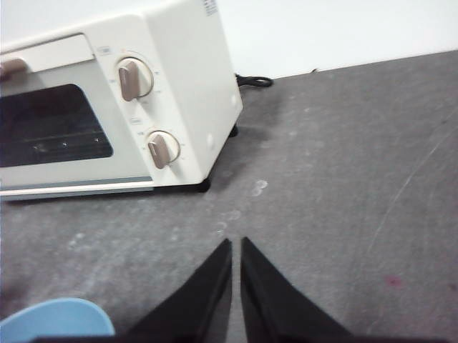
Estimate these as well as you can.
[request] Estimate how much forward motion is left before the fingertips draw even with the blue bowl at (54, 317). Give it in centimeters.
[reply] 6.5 cm
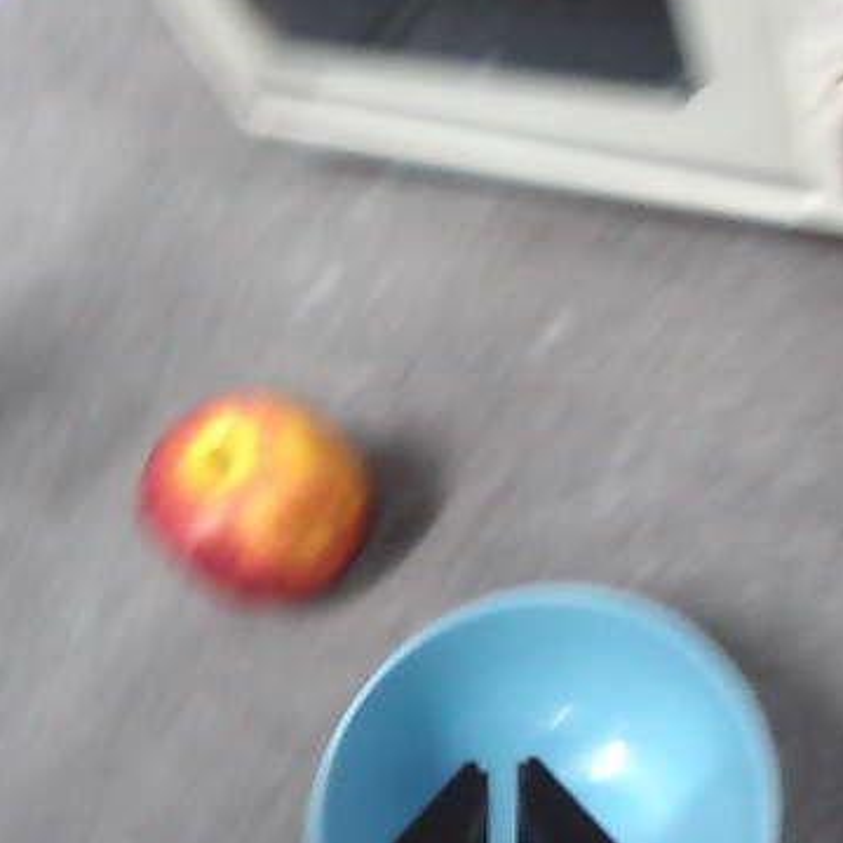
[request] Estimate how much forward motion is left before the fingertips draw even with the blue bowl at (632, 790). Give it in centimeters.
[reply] 15.7 cm
